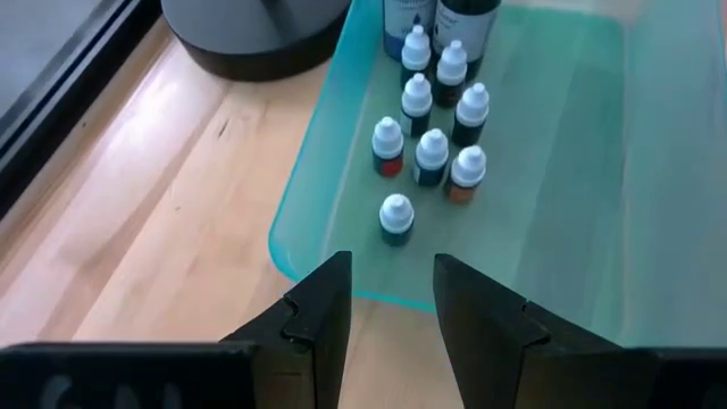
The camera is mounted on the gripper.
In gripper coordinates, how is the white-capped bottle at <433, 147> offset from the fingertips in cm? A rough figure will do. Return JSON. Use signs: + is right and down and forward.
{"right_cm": 3, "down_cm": -2, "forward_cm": 10}
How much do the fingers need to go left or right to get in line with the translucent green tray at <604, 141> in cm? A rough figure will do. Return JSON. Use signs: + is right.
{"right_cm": 14}
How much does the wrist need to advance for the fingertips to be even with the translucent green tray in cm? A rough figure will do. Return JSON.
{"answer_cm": 14}
